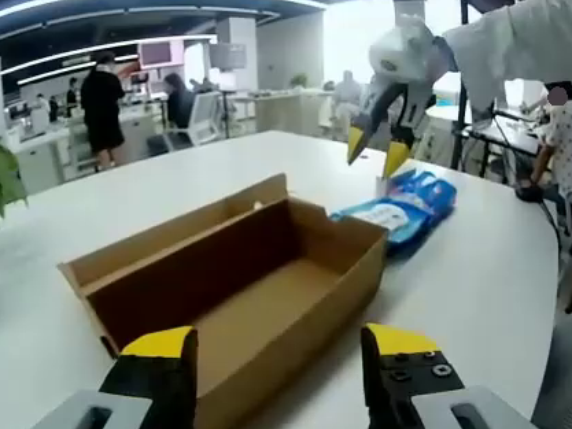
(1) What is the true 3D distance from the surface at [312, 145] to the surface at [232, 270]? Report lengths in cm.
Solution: 76.7cm
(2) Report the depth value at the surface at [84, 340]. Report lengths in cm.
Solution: 26.2cm
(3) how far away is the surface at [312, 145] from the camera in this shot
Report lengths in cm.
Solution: 103.0cm
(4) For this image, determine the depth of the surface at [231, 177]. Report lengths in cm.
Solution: 75.0cm
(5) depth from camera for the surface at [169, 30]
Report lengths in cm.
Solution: 524.1cm
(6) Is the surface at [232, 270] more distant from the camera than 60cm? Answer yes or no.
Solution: No
